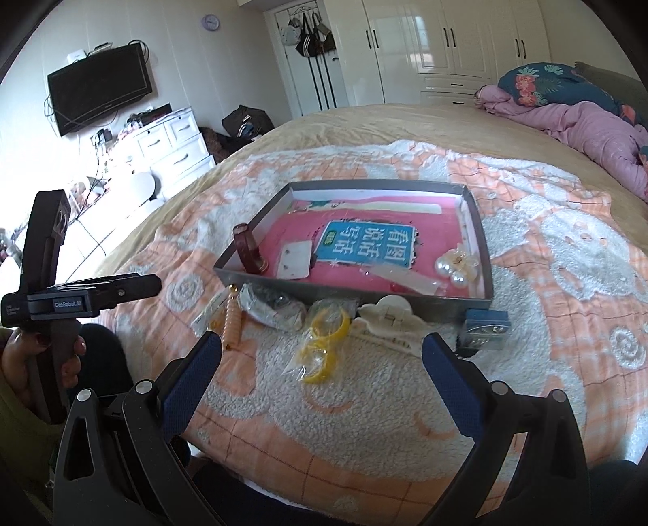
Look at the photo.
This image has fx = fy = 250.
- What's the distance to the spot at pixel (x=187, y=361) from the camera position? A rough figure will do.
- It's roughly 78 millimeters from the lens.
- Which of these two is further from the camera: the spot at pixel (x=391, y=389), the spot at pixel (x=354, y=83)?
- The spot at pixel (x=354, y=83) is more distant.
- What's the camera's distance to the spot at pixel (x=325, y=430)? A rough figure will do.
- Roughly 159 millimeters.
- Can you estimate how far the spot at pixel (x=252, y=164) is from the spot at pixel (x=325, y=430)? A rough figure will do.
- Just about 707 millimeters.
